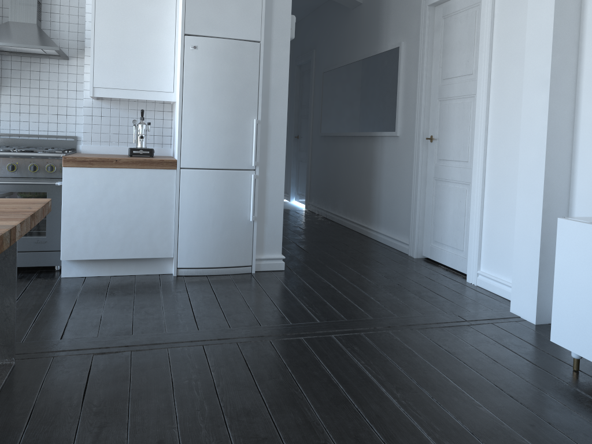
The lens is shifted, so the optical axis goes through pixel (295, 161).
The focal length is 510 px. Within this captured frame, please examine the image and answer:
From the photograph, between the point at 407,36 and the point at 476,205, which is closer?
the point at 476,205

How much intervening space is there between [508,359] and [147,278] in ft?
8.11

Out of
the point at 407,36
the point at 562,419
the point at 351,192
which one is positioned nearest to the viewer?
the point at 562,419

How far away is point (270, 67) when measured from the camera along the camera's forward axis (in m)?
4.04

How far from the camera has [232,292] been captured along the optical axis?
11.4 ft

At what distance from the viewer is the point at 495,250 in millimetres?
3747

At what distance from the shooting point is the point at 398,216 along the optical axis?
5163mm

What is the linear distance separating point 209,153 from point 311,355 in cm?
182

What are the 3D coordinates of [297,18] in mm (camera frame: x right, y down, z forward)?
(24, -2381, 8469)

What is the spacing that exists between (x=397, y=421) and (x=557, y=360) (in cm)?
113

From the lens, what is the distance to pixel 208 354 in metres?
2.48

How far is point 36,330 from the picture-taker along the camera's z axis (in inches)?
106

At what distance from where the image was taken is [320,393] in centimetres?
213

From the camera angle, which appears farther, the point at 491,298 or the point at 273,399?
the point at 491,298

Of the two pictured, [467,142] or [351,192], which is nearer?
[467,142]

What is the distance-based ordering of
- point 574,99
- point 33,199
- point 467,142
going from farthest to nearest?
point 467,142 → point 574,99 → point 33,199

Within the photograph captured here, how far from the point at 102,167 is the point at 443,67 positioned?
9.82 feet

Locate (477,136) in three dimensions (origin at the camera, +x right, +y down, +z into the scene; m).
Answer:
(1.41, -0.19, 3.94)

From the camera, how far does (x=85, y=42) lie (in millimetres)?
4221

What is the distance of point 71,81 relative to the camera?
14.2ft

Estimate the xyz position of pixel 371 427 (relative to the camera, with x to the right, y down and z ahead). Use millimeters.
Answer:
(282, 996, 1905)

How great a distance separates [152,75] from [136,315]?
6.26 ft

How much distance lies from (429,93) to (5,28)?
3590mm
